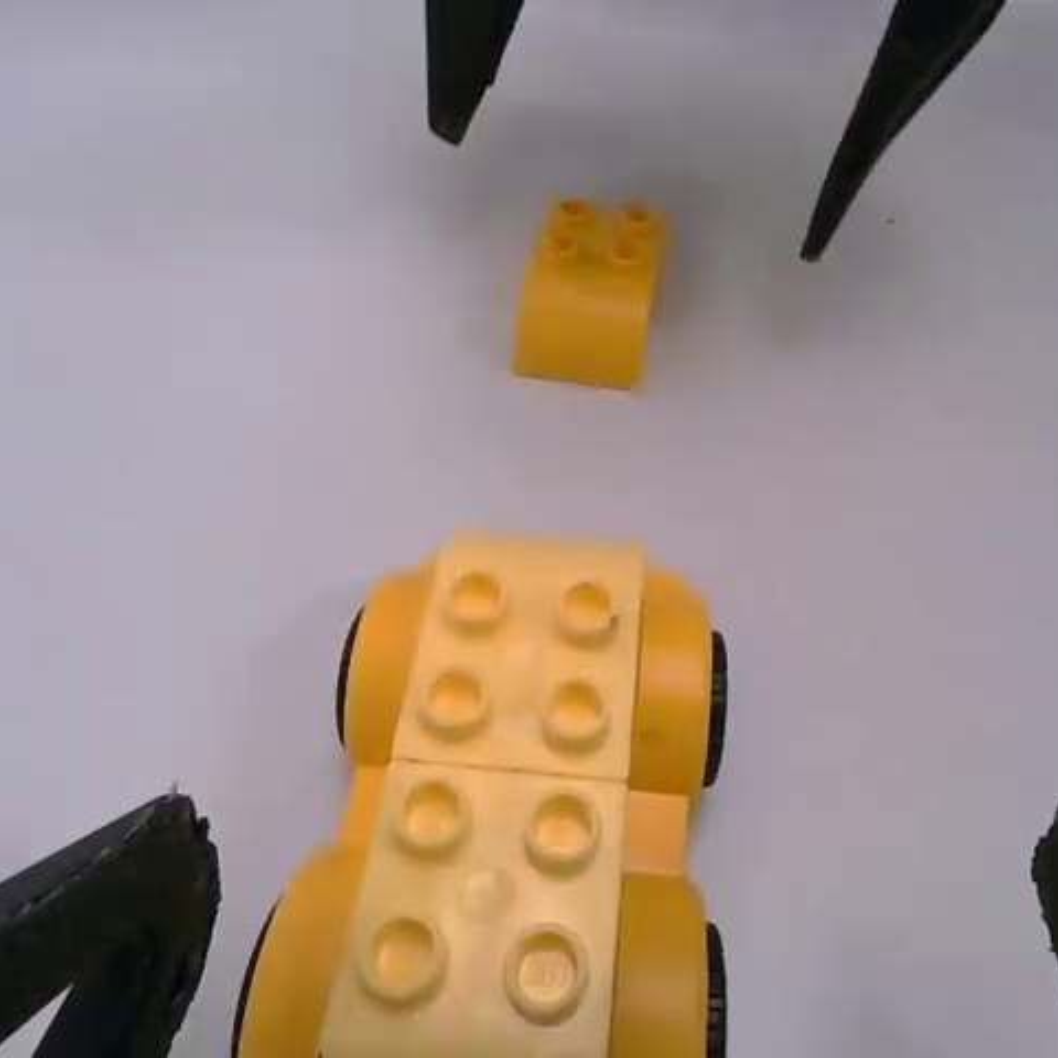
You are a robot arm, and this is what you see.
Looking at this picture, how long is the yellow block at (x=591, y=274) in centimetres? A rough figure will do. Reply in plain English.
The actual length of the yellow block at (x=591, y=274) is close to 4 cm.

how wide the yellow block at (x=591, y=274) is in centimetres? A rough figure will do. Reply in plain English.
Side to side, the width of the yellow block at (x=591, y=274) is about 3 cm.

Quick one: depth of the yellow brick at (x=486, y=924) in centimetres? A rough figure will do. Reply in plain English.
The z-distance from the camera to the yellow brick at (x=486, y=924) is 10 cm.

distance from camera to the yellow block at (x=591, y=274) in centimetres? A rough figure will do. Reply in plain English.
The estimated depth of the yellow block at (x=591, y=274) from the camera is 20 cm.

